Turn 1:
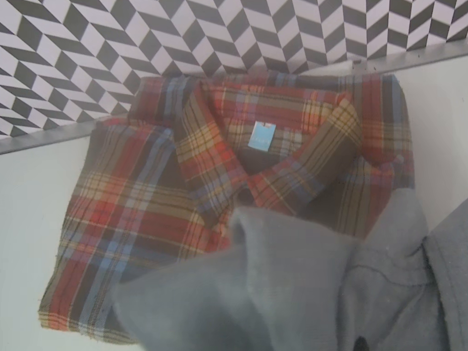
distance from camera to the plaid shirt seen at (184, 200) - 0.317 m.
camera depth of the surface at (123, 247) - 0.318 m.
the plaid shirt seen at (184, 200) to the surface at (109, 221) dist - 0.076 m.
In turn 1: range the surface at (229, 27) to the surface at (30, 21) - 0.186 m.
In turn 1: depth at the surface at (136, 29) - 0.340 m.
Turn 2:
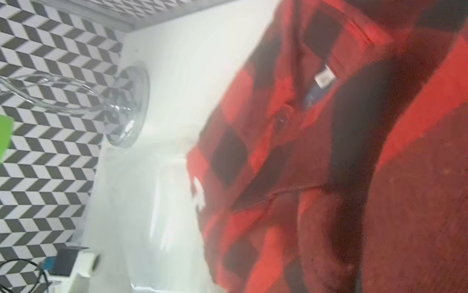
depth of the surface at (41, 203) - 0.793 m.
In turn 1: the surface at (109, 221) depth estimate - 0.333 m.
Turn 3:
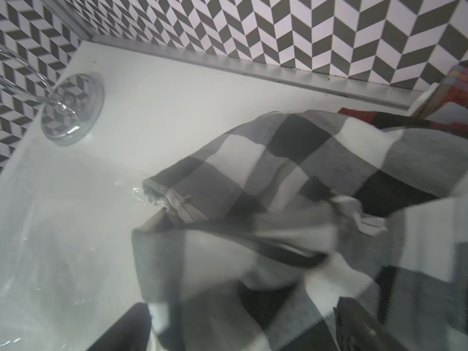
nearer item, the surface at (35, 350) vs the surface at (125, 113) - The surface at (35, 350).
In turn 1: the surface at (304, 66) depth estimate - 0.372 m.
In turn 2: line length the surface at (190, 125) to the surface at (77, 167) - 0.392 m.
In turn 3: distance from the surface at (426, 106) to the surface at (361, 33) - 0.100 m.
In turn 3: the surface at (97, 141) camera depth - 0.415 m.
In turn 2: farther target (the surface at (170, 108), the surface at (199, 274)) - The surface at (170, 108).
